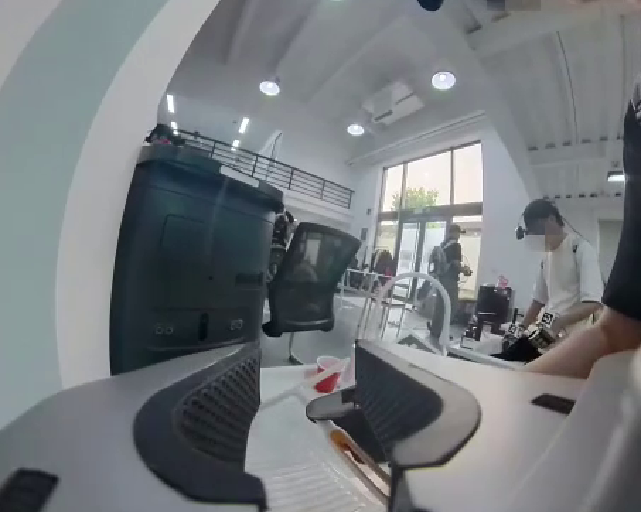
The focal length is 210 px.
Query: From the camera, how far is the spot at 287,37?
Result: Roughly 327.9 cm
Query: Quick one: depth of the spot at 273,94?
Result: Roughly 438.0 cm
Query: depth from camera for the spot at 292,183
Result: Roughly 601.0 cm
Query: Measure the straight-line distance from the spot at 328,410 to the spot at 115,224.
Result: Roughly 50.1 cm
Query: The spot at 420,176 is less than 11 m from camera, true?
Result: Yes
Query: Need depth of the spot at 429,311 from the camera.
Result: Roughly 398.0 cm
